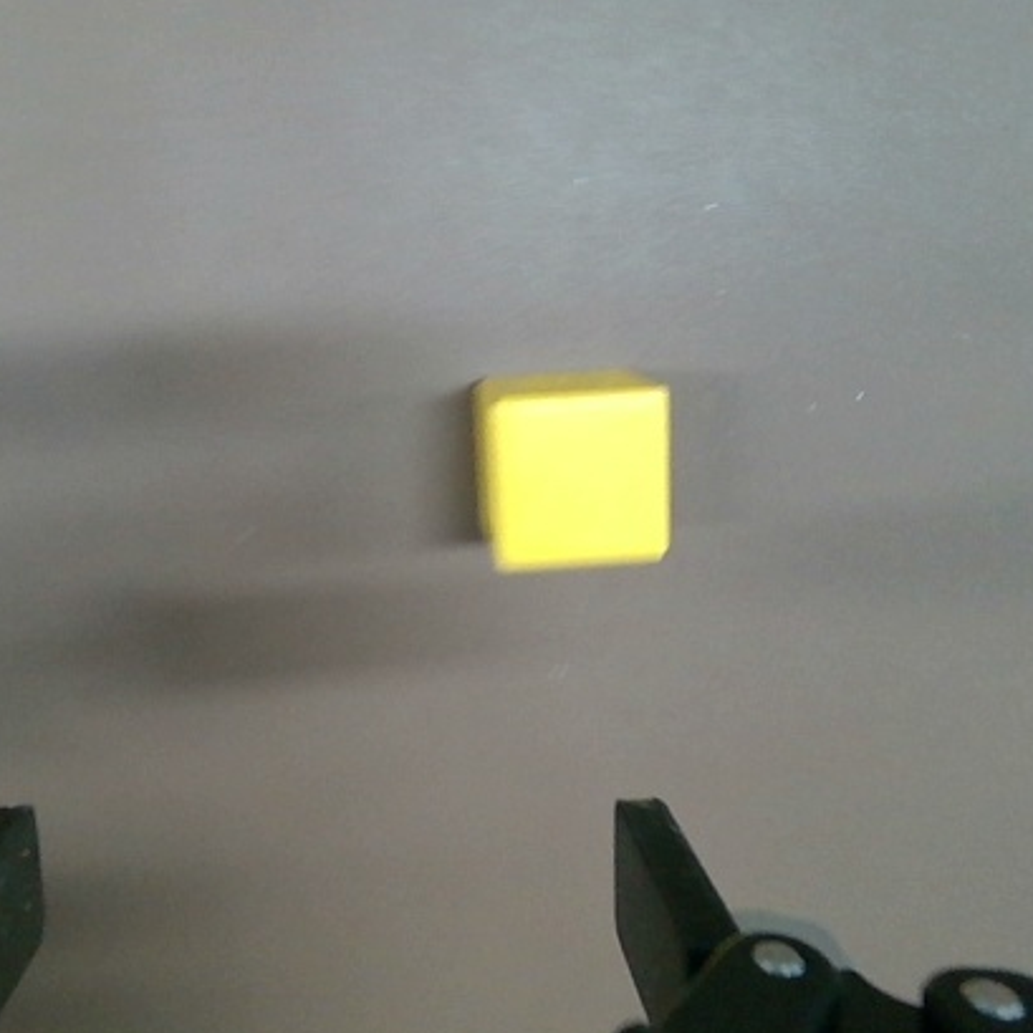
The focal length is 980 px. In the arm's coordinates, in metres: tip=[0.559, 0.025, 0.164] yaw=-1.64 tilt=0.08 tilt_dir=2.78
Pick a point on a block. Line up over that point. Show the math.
Block: pixel (574, 471)
Going straight down, the gripper lands at: (367, 547)
Gap right in the image: about 0.061 m
Gap up in the image: about 0.034 m
Image right, in the arm's axes = (cos(yaw), sin(yaw)) = (cos(-1.64), sin(-1.64)) = (-0.069, -0.998)
Image up, in the arm's axes = (-sin(yaw), cos(yaw)) = (0.998, -0.069)
Move = gap right * image right + gap up * image up = 0.061 * (-0.069, -0.998) + 0.034 * (0.998, -0.069) = (0.030, -0.063) m
Goal = tip + move = (0.559, 0.025) + (0.030, -0.063) = (0.589, -0.038) m
Length of the move = sqrt(0.030^2 + (-0.063)^2) = 0.070 m
Lined up already (within 0.02 m)? 0.070 >= 0.02, so no
